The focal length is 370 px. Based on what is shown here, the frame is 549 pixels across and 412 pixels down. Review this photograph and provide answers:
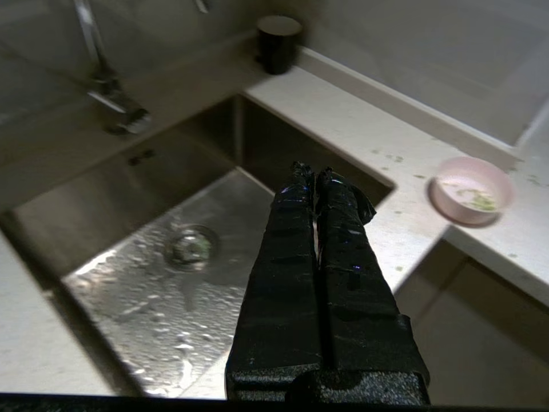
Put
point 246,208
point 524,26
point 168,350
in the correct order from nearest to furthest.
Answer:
point 524,26
point 168,350
point 246,208

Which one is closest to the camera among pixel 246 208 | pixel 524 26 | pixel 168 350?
pixel 524 26

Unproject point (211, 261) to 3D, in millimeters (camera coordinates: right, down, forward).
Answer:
(-130, 114, 767)

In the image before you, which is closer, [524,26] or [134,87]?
[524,26]

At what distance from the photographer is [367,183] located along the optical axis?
66.7 cm

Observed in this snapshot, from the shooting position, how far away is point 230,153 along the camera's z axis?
0.881m

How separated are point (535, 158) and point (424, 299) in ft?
1.097

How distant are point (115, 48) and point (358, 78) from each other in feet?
1.518

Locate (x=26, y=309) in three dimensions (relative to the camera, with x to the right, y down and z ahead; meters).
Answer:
(-0.305, 0.127, 0.453)

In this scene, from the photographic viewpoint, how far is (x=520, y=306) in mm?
568

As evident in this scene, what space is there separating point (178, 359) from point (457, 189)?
21.93 inches

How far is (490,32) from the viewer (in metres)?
0.566

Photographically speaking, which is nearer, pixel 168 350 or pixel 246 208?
pixel 168 350

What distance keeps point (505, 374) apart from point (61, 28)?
95.9 cm

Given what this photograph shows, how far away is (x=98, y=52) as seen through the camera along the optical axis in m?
0.572

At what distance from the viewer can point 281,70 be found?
0.807 meters

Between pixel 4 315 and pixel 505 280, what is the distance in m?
0.689

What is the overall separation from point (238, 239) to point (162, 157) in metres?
0.231

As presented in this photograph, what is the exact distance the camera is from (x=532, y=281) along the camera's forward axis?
0.527m

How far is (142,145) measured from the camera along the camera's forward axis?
0.686 m

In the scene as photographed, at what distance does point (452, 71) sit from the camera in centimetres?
63.7

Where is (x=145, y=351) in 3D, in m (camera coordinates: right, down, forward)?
(-0.226, 0.255, 0.647)

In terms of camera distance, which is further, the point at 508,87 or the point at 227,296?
the point at 227,296
